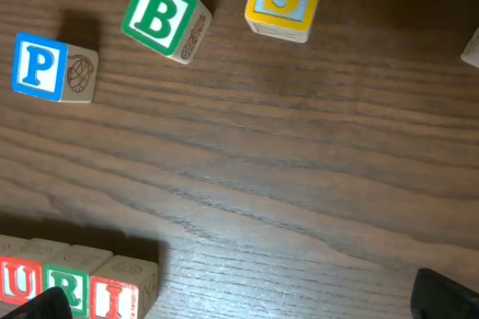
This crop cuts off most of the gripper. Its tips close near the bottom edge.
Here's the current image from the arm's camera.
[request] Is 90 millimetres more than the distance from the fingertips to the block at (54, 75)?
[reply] No.
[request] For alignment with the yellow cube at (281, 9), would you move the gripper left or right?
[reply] Right.
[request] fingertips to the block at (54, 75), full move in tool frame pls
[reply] Left by 91 millimetres, up by 44 millimetres, forward by 115 millimetres.
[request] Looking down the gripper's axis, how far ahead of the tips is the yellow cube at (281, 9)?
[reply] 102 millimetres.
